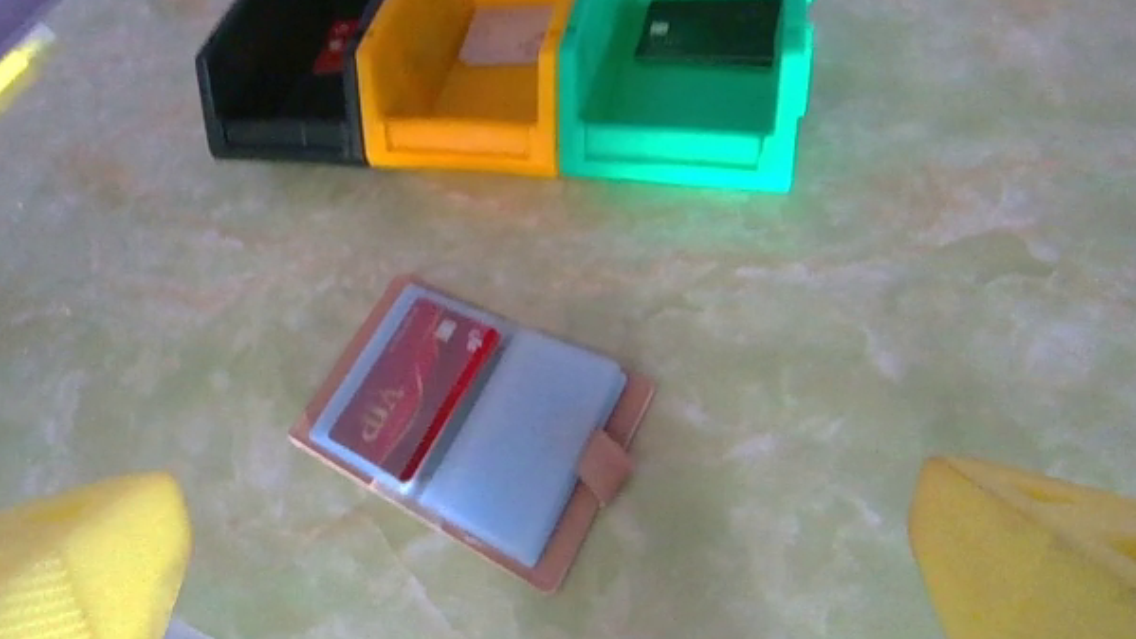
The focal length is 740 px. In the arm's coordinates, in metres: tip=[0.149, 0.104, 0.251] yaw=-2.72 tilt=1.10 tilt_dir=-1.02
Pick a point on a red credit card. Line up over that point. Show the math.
Red credit card: at (406, 387)
Spot straight below the gripper: below the image
Error right in the image ≈ -0.129 m
Error up in the image ≈ 0.129 m
Image right, in the arm's axes = (cos(yaw), sin(yaw)) = (cos(-2.72), sin(-2.72)) = (-0.912, -0.409)
Image up, in the arm's axes = (-sin(yaw), cos(yaw)) = (0.409, -0.912)
Move = error right × image right + error up × image up = -0.129 × (-0.912, -0.409) + 0.129 × (0.409, -0.912) = (0.170, -0.065) m
New position = tip + move = (0.149, 0.104) + (0.170, -0.065) = (0.319, 0.039) m
Length of the move = √(0.170² + (-0.065)²) = 0.182 m
Lined up before the move (within 0.02 m)? 0.182 ≥ 0.02, so no
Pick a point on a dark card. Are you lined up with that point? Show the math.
Dark card: at (712, 31)
Spot straight below the gripper: below the image
Error right in the image ≈ 0.057 m
Error up in the image ≈ 0.345 m
Image right, in the arm's axes = (cos(yaw), sin(yaw)) = (cos(-2.72), sin(-2.72)) = (-0.912, -0.409)
Image up, in the arm's axes = (-sin(yaw), cos(yaw)) = (0.409, -0.912)
Move = error right × image right + error up × image up = 0.057 × (-0.912, -0.409) + 0.345 × (0.409, -0.912) = (0.089, -0.338) m
New position = tip + move = (0.149, 0.104) + (0.089, -0.338) = (0.238, -0.234) m
Length of the move = √(0.089² + (-0.338)²) = 0.350 m
Lined up (within 0.02 m)? 0.350 ≥ 0.02, so no
